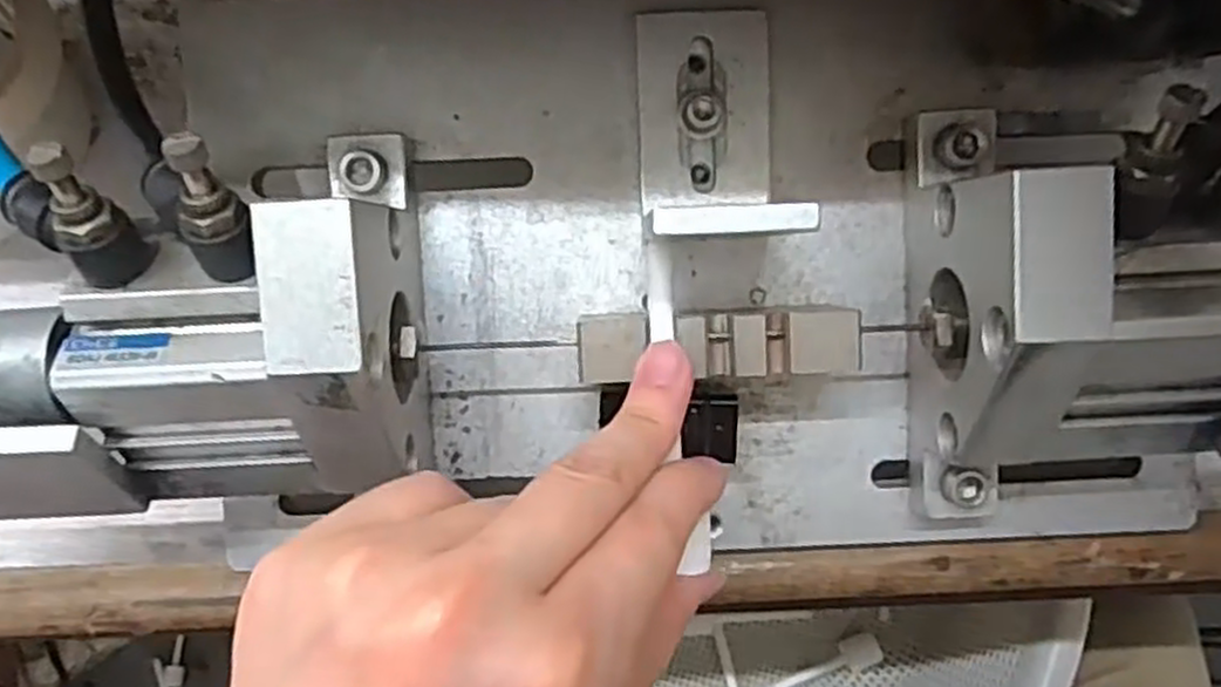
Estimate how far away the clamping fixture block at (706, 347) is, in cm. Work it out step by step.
Edges: (577, 350), (861, 338)
True span ≈ 7.1 cm
Apparent span = √((861 − 577)² + (350 − 338)²) = 284 px
Focal length ≈ 900 px
Distance = focal length × true span / apparent span = 900 × 7.1 / 284 = 22.5 cm
